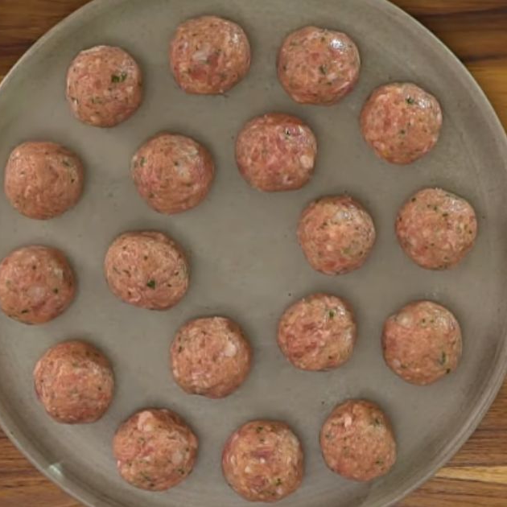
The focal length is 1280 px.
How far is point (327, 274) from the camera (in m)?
0.643
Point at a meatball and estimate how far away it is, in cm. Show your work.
Location: (146, 269)
Edge pixels: (109, 248), (185, 291)
Span in pixels = sqrt((185 - 109)^2 + (291 - 248)^2) = 87 px
Actual span ≈ 4.3 cm
Distance = focal length * actual span / span in pixels = 1280 * 4.3 / 87 = 63.3 cm
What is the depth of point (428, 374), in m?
0.634
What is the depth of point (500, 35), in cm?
65.0
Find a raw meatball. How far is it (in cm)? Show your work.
Location: (154, 449)
Edge pixels: (113, 450), (195, 448)
Span in pixels = sqrt((195 - 113)^2 + (450 - 448)^2) = 82 px
Actual span ≈ 4.1 cm
Distance = focal length * actual span / span in pixels = 1280 * 4.1 / 82 = 64.0 cm
